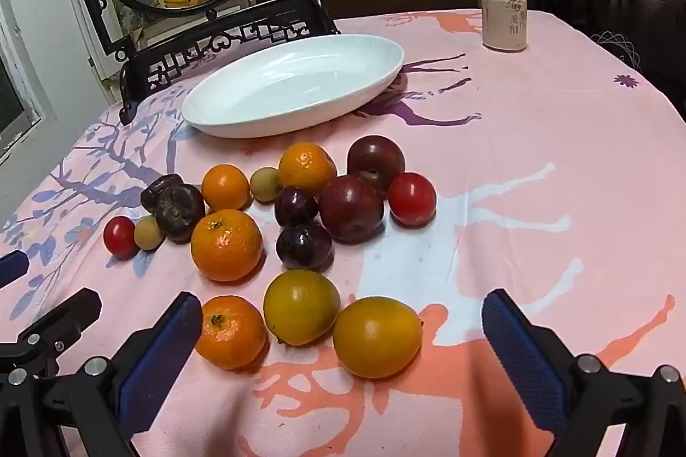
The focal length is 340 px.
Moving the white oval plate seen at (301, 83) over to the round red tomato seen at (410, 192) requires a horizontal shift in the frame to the right.
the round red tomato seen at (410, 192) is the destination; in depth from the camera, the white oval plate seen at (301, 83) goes closer
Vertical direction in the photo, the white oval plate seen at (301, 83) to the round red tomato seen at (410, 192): down.
